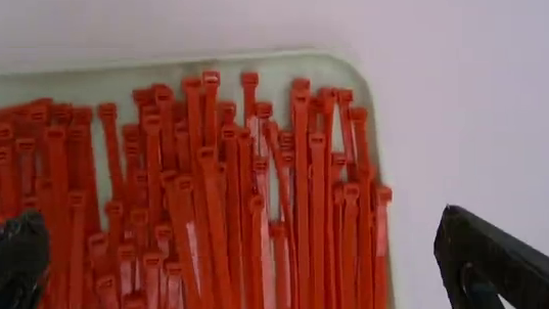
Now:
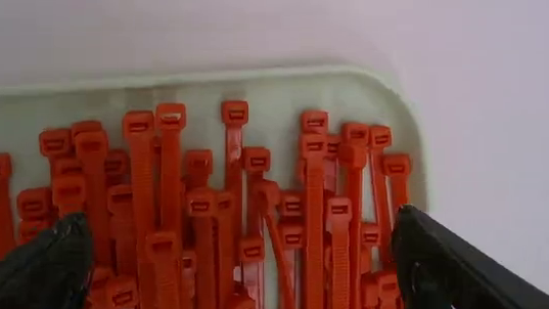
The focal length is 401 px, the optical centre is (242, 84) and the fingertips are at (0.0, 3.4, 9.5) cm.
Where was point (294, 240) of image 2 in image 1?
[289, 160]
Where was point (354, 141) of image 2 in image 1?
[328, 98]
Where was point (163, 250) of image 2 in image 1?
[208, 156]
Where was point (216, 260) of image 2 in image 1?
[238, 169]
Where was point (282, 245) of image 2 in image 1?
[281, 162]
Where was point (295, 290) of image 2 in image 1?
[290, 191]
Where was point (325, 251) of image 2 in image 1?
[308, 167]
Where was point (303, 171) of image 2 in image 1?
[293, 116]
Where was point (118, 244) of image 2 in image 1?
[180, 156]
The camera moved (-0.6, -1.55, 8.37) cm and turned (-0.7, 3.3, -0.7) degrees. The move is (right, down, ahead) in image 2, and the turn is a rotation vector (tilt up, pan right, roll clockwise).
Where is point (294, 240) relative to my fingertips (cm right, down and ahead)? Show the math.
In image 1: (289, 160)
Lens distortion: small
Without the rotation = (289, 160) rotated by (0.7, -3.3, 0.7) degrees = (265, 155)
Shift in y = 155 - 240 = -85 px
Pixels from centre = 155 - 84 = 71 px
Depth = (focal length * move down - pixels from centre * move ahead) / shift = (401 * (-1.55) - 71 * 8.37) / (-85) = (-621.55 - 594.27) / (-85) = -1215.82 / (-85) = 14.3 cm
Right of the camera = (x - centre x) * depth / focal length = (294 - 242) * 14.3 / 401 = 1.9 cm
Down from the camera = (y - centre y) * depth / focal length = (240 - 84) * 14.3 / 401 = 5.6 cm
Offset = (right, down, depth) - fingertips = (1.9, 5.6, 14.3) - (0.0, 3.4, 9.5) = (1.9, 2.2, 4.8) cm
Between the fingers? no
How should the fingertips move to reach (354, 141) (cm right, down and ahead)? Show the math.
In image 1: (328, 98)
Lens distortion: small
Without the rotation = (328, 98) rotated by (0.7, -3.3, 0.7) degrees = (304, 94)
Shift in x = 304 - 354 = -50 px
Pixels from centre = 304 - 242 = 62 px
Depth = (focal length * move right - pixels from centre * move ahead) / shift = (401 * (-0.6) - 62 * 8.37) / (-50) = (-240.6 - 518.94) / (-50) = -759.54 / (-50) = 15.2 cm
Right of the camera = (x - centre x) * depth / focal length = (354 - 242) * 15.2 / 401 = 4.2 cm
Down from the camera = (y - centre y) * depth / focal length = (141 - 84) * 15.2 / 401 = 2.2 cm
Offset = (right, down, depth) - fingertips = (4.2, 2.2, 15.2) - (0.0, 3.4, 9.5) = (4.2, -1.2, 5.7) cm
Between the fingers? no
